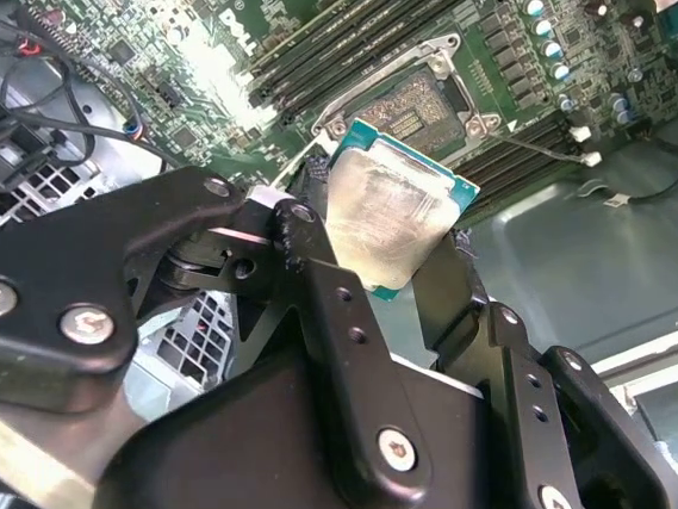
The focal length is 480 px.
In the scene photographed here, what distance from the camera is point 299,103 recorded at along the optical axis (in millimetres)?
284

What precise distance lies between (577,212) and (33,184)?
33.8 cm

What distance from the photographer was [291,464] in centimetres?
6.1

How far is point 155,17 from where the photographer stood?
26.2 centimetres

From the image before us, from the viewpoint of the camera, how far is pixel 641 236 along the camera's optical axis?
249mm

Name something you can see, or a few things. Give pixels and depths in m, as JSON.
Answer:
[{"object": "cpu", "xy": [393, 209], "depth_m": 0.144}]

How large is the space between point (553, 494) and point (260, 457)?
0.043m

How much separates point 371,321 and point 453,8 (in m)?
0.232

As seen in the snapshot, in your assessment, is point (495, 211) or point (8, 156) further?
point (495, 211)

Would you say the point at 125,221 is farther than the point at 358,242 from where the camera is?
No

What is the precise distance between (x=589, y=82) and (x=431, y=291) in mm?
211

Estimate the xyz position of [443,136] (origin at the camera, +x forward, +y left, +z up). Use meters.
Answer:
(0.295, -0.066, 0.074)

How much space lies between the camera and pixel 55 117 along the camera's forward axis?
0.953 ft

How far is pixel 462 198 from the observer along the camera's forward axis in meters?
0.145

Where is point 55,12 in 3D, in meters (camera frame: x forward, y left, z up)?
(0.262, 0.158, 0.135)

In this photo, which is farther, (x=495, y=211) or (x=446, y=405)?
(x=495, y=211)

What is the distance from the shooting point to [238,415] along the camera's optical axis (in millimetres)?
64

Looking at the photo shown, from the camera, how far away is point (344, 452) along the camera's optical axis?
6.1cm
